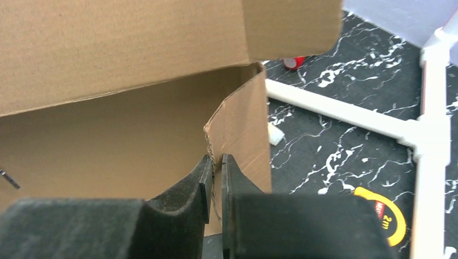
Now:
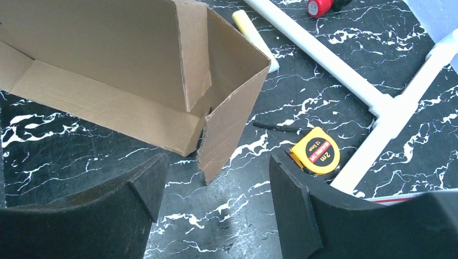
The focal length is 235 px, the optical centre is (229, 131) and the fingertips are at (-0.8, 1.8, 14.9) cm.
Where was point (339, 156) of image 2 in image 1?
[400, 213]
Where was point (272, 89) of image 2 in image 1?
[288, 161]
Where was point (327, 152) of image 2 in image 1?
[385, 215]
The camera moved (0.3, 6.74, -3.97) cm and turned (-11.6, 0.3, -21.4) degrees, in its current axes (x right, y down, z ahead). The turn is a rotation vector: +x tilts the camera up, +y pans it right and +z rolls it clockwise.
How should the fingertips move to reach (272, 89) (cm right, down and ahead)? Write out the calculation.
In image 1: (288, 161)
Lens distortion: small
Without the rotation = (288, 161) rotated by (11.6, -0.3, 21.4) degrees = (280, 133)
Disparity in y = 133 − 89 = 44 px
Pixels from centre = 133 − 131 = 2 px
Depth = (focal length × move down − pixels from centre × move ahead) / disparity = (235 × 6.74 − 2 × (-3.97)) / 44 = (1583.9 − (-7.94)) / 44 = 1591.84 / 44 = 36.2 cm
Right of the camera = (x − centre x) × depth / focal length = (272 − 229) × 36.2 / 235 = 6.6 cm
Down from the camera = (y − centre y) × depth / focal length = (89 − 131) × 36.2 / 235 = -6.5 cm
From the fingertips = (right, down, depth) − fingertips = (6.6, -6.5, 36.2) − (-0.8, 1.8, 14.9) = (7.4, -8.3, 21.3) cm
Between the fingers? no
